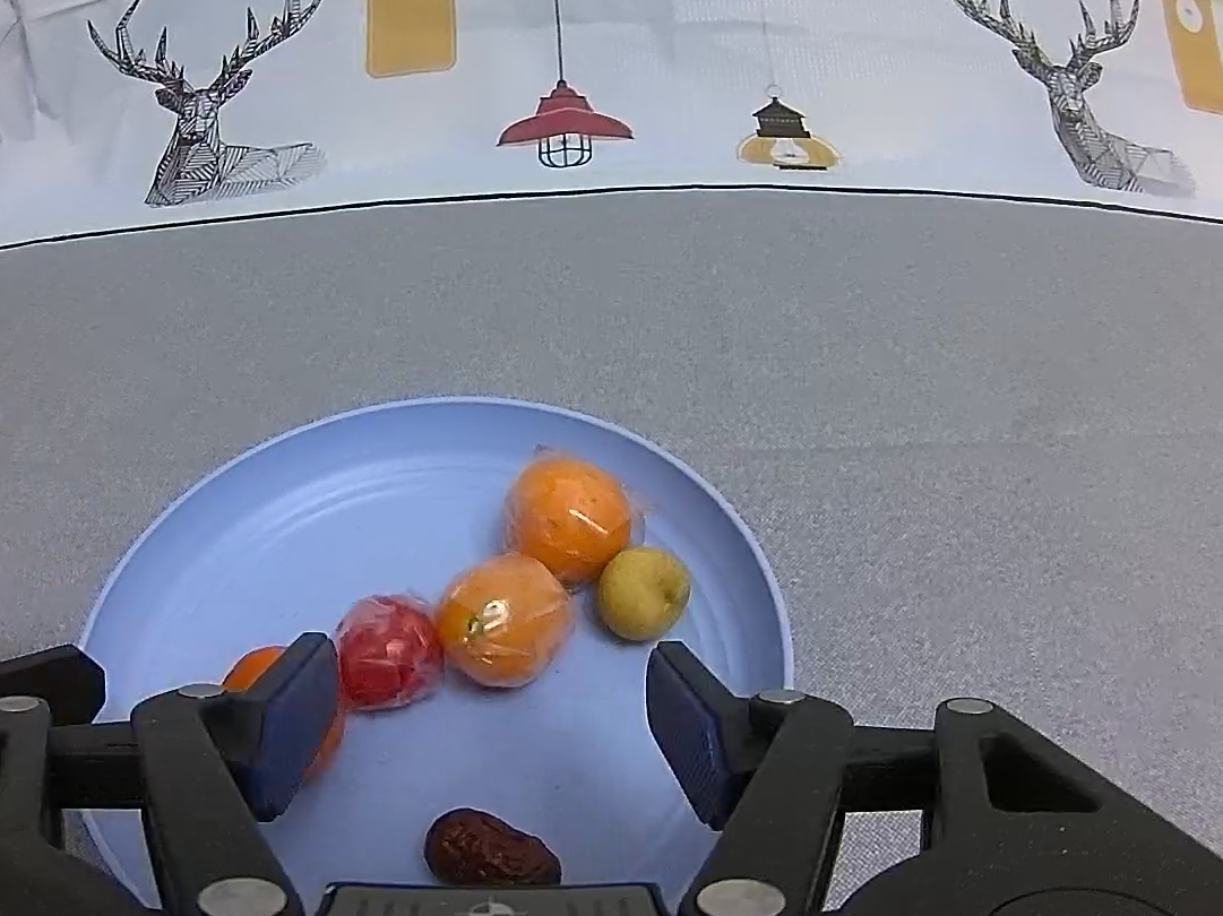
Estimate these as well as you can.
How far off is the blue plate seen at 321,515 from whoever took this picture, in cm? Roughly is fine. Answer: Looks like 29 cm.
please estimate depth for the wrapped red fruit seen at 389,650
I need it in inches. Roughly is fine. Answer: 9 in.
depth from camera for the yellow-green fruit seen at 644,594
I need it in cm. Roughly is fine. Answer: Its depth is about 23 cm.
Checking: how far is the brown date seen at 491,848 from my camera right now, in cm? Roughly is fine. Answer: The camera is 18 cm from the brown date seen at 491,848.
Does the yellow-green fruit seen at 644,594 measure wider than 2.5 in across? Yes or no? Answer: no
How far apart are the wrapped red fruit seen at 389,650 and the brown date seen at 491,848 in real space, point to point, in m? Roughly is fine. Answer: ~0.06 m
